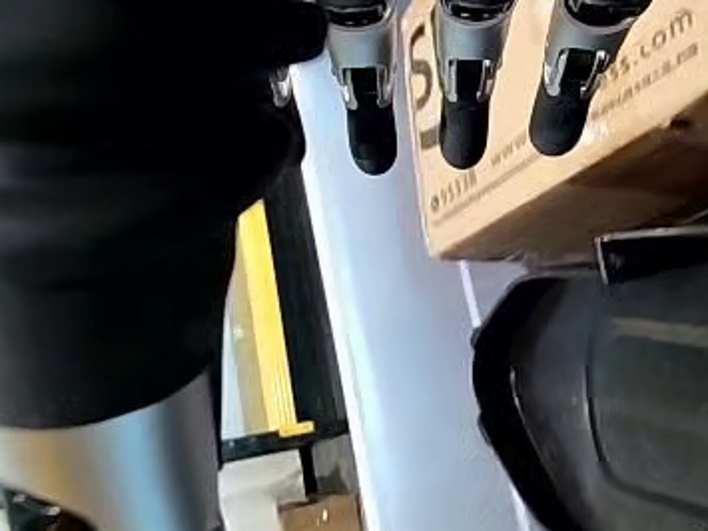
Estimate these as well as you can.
The distance between the lens and the surface at (567,120) is 14.5 centimeters.
The distance from the camera to the surface at (669,22) is 18.8 centimeters.
The picture puts the surface at (124,398) at a depth of 6.7 centimeters.
The surface at (697,98) is more remote from the camera than the surface at (54,102) by 13.1 centimeters.
The distance between the lens and the surface at (615,2) is 10.1 centimeters.
